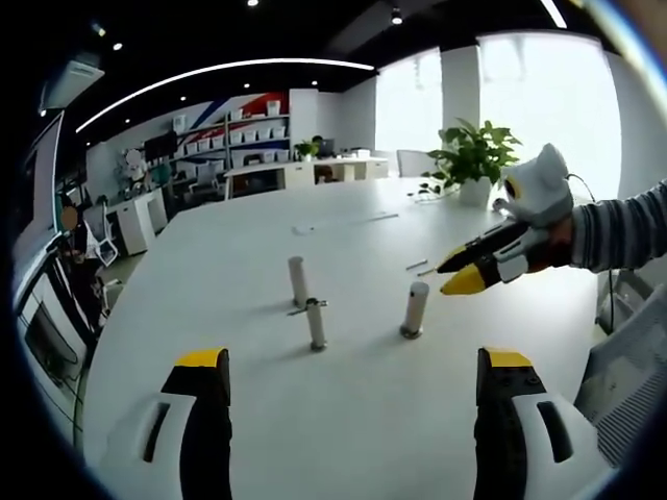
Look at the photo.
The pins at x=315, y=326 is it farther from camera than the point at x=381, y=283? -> No
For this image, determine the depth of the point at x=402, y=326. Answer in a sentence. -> Along the camera's viewing axis, the point at x=402, y=326 is 24.1 cm out.
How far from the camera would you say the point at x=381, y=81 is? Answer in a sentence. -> The point at x=381, y=81 has a depth from the camera of 340.3 cm.
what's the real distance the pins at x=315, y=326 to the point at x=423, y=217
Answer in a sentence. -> As the crow flies, the pins at x=315, y=326 to the point at x=423, y=217 is 51.1 cm.
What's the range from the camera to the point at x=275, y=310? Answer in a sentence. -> The point at x=275, y=310 is at a depth of 27.4 cm.
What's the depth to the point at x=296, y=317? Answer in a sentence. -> The distance between the lens and the point at x=296, y=317 is 26.5 cm.
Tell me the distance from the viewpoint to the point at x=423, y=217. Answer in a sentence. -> Measured from the camera, the point at x=423, y=217 is 61.0 cm away.
